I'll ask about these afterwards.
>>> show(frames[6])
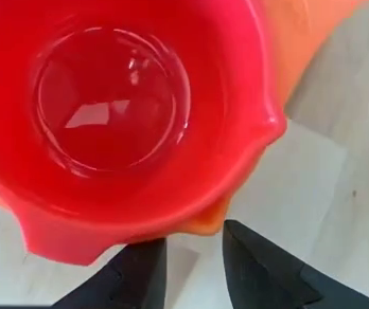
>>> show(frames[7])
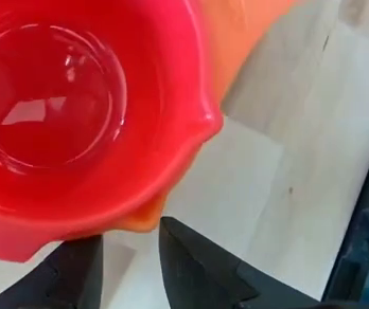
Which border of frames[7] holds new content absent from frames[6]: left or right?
right
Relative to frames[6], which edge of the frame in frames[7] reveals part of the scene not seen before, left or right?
right
